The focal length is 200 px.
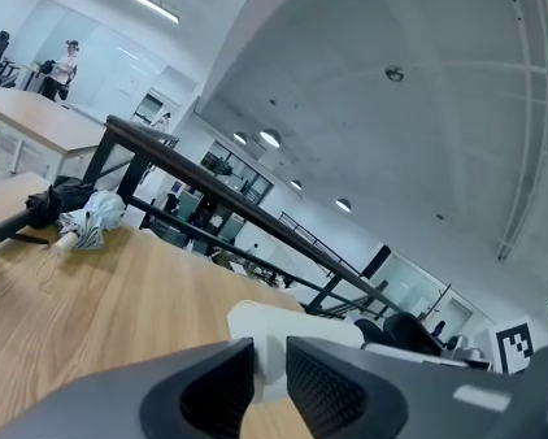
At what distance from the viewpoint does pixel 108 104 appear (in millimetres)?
2933

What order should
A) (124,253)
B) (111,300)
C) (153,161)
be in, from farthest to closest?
(153,161) > (124,253) > (111,300)

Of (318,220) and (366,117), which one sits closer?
(366,117)

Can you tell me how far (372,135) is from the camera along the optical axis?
11.862 feet

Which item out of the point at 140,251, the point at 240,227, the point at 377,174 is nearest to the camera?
the point at 140,251

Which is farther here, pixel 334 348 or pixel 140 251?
pixel 140 251

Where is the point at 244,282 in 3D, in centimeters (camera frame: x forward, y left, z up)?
(75.5, 11.8, -25.4)

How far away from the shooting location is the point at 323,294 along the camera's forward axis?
1.384 metres

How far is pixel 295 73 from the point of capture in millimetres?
3359

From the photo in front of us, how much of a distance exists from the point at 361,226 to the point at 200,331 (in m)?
6.447

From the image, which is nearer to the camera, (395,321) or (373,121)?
(395,321)

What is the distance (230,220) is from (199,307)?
7.541 meters

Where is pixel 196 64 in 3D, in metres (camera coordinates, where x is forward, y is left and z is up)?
(3.747, 1.723, 3.614)

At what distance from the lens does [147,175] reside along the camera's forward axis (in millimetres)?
3112

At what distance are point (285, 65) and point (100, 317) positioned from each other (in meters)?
4.396

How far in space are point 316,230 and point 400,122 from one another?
4.243 metres

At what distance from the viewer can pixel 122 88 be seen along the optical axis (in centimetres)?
302.1

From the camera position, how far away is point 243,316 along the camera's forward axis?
0.118 metres

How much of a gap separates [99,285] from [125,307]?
71mm

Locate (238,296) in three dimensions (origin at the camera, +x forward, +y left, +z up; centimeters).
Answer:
(61.9, 12.1, -26.0)

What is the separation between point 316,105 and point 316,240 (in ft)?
13.230

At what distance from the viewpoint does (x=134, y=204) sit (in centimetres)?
67.1

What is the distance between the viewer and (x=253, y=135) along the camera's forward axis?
6.397 m
